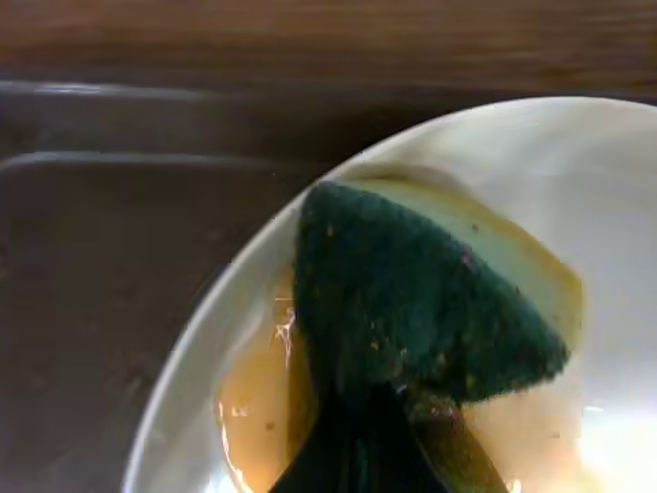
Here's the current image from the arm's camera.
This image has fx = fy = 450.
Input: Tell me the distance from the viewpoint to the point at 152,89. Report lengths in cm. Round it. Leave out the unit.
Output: 11
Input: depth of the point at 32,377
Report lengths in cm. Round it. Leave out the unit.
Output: 11
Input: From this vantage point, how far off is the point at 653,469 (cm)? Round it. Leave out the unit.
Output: 11
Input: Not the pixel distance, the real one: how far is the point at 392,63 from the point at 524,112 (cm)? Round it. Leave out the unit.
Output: 4
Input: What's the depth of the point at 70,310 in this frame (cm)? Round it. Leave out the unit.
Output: 11
